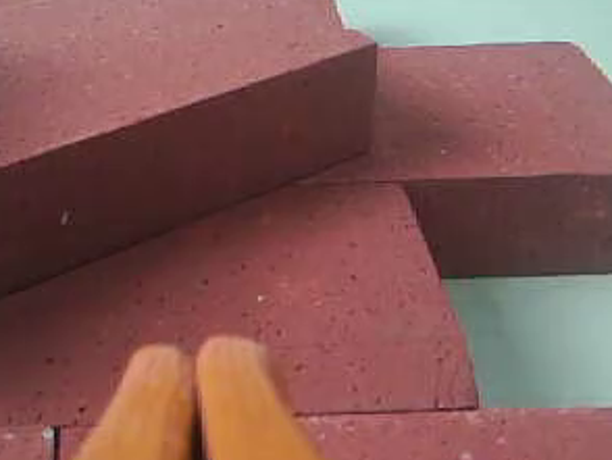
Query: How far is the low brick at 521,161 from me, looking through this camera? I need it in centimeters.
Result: 41.9
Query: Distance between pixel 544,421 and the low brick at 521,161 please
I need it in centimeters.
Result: 14.1
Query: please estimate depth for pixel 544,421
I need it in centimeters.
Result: 30.6
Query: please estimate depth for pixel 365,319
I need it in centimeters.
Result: 33.7
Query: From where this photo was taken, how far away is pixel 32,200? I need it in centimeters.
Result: 32.5
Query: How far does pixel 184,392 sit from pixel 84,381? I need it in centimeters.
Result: 21.5
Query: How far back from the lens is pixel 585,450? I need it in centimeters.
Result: 29.8
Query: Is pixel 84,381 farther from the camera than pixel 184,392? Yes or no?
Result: Yes
